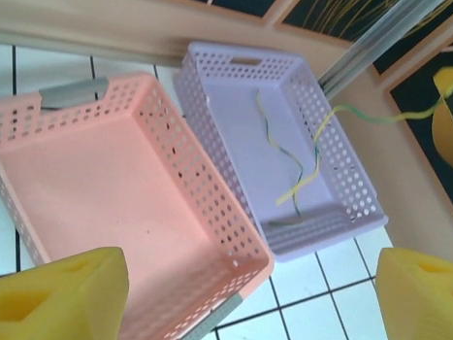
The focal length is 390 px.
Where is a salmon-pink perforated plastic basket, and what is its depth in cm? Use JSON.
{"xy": [111, 171], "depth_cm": 48.3}
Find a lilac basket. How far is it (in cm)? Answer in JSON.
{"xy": [219, 80], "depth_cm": 66.9}
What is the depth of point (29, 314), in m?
0.068
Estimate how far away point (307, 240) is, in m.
0.593
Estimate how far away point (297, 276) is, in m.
0.552
